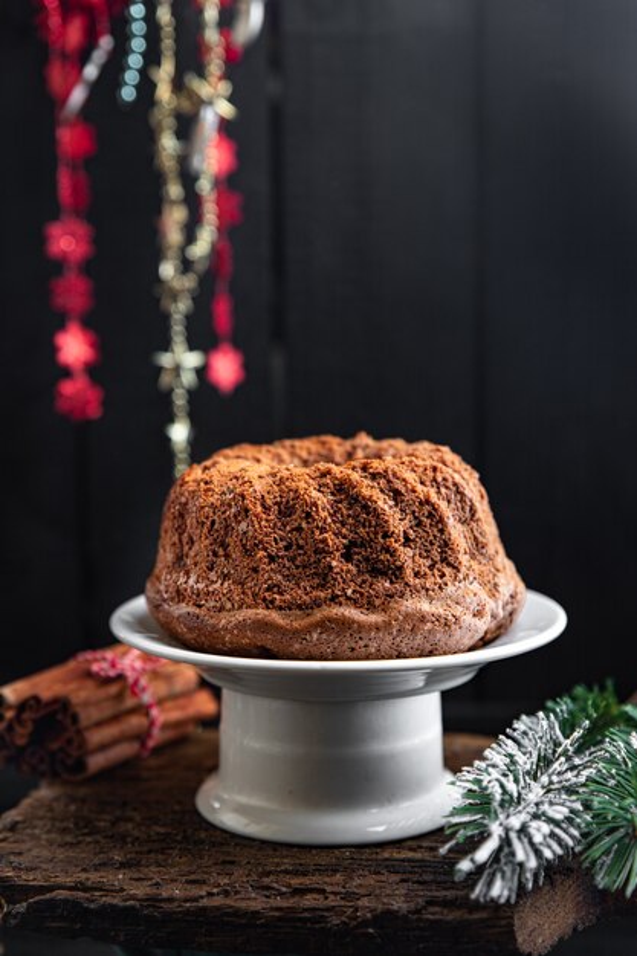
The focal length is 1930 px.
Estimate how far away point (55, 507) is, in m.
1.56
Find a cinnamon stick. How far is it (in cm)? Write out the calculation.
Position in the image: (116, 753)
Opposite edges: (57, 775), (197, 724)
Apparent span = sqrt((197 - 57)^2 + (775 - 724)^2) = 149 px
True span ≈ 9.6 cm
Depth = focal length * true span / apparent span = 1930 * 9.6 / 149 = 124.3 cm
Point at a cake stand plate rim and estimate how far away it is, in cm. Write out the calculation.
Position in the image: (500, 649)
Opposite edges: (115, 636), (564, 626)
Apparent span = sqrt((564 - 115)^2 + (636 - 626)^2) = 449 px
True span ≈ 26.6 cm
Depth = focal length * true span / apparent span = 1930 * 26.6 / 449 = 114.3 cm
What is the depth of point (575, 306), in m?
1.51
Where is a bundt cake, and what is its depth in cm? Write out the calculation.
Position in the image: (333, 553)
Opposite edges: (159, 550), (510, 562)
Apparent span = sqrt((510 - 159)^2 + (562 - 550)^2) = 351 px
True span ≈ 20.0 cm
Depth = focal length * true span / apparent span = 1930 * 20.0 / 351 = 110.0 cm
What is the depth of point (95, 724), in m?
1.24
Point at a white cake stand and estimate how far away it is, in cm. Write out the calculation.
Position in the image: (333, 735)
Opposite edges: (220, 747), (562, 628)
Apparent span = sqrt((562 - 220)^2 + (747 - 628)^2) = 362 px
True span ≈ 21.3 cm
Depth = focal length * true span / apparent span = 1930 * 21.3 / 362 = 113.6 cm
